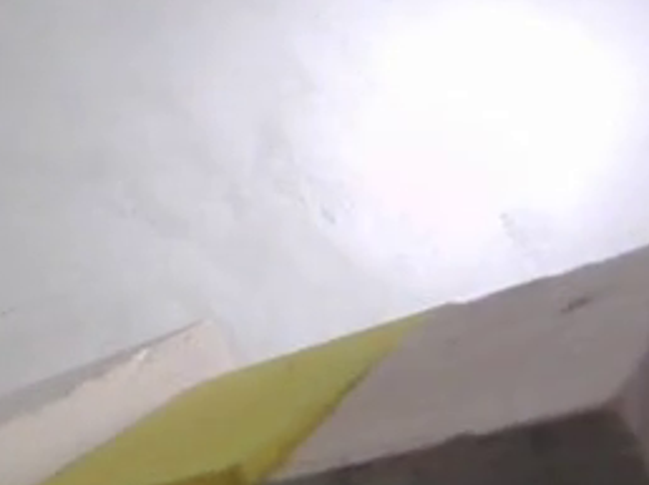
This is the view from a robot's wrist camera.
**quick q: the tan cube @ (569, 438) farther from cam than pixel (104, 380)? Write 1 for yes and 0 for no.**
0

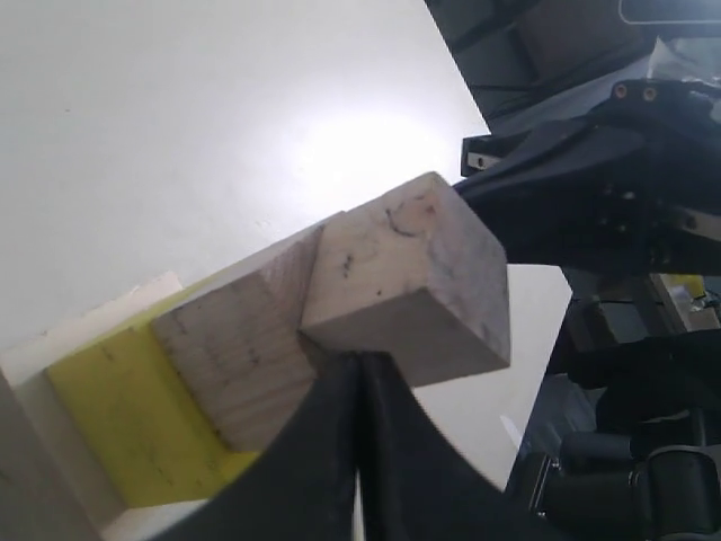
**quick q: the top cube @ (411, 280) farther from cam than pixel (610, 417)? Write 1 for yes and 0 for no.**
0

